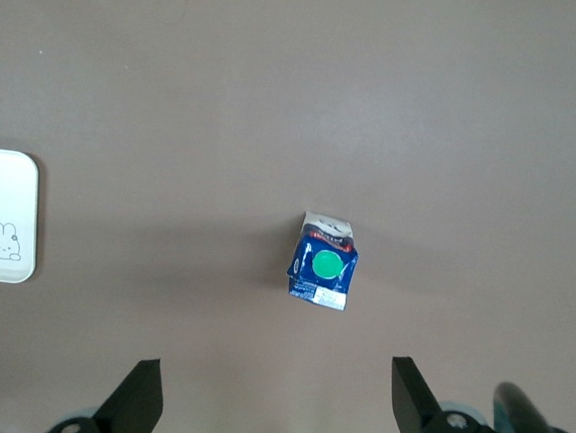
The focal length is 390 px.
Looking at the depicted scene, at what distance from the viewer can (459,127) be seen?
625 mm

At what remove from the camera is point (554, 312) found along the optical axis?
0.659 meters

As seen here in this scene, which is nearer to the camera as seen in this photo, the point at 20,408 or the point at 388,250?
the point at 388,250

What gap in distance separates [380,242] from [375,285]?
76 millimetres

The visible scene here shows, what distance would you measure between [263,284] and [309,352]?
0.147m

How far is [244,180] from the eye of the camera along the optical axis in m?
0.647

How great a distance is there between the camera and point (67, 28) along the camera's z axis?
2.052ft

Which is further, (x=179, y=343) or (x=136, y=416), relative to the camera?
(x=179, y=343)

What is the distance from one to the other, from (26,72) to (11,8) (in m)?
0.095

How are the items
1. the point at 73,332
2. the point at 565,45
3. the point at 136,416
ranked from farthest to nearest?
the point at 73,332, the point at 565,45, the point at 136,416

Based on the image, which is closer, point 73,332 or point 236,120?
point 236,120

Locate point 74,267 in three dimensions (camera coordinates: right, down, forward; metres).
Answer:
(-0.364, 0.087, 0.675)

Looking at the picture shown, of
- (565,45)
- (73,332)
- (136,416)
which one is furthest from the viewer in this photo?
(73,332)

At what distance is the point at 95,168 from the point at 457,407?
0.753 m

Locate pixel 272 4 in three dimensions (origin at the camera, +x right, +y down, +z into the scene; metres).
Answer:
(-0.024, -0.329, 0.611)

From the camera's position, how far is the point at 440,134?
627 millimetres

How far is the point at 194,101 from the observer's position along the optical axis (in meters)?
0.633

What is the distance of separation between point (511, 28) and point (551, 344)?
539 millimetres

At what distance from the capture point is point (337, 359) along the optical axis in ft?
2.242

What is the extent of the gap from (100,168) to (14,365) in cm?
39.0

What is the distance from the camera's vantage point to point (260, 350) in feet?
2.247

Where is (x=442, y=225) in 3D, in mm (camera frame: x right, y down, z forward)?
(259, 14, 646)

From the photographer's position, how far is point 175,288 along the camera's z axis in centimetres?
67.5
